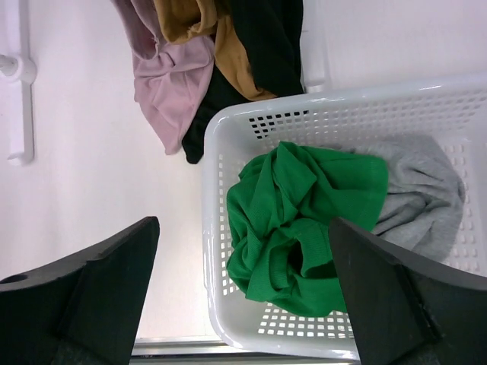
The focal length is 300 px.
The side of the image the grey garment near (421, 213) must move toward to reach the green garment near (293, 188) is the left.
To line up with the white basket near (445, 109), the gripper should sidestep right.
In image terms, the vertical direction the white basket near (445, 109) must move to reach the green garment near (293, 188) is down.
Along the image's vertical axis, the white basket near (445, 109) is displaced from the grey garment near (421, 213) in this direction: up.
